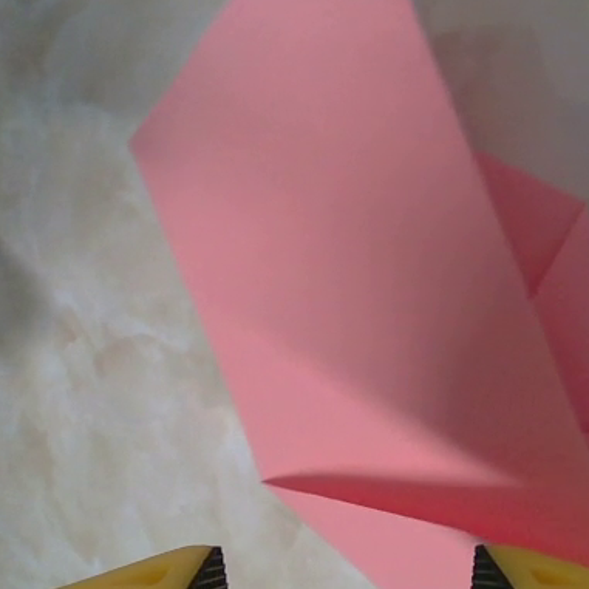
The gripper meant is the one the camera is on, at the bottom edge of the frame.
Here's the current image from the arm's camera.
**Question:** Needed: the hand-frame displacement taking the fingertips to the paper at x=413, y=408. (in centimeters) Answer in JSON. Count left and down and forward as positive.
**Answer:** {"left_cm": -1.4, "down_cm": -0.2, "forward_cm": 4.5}

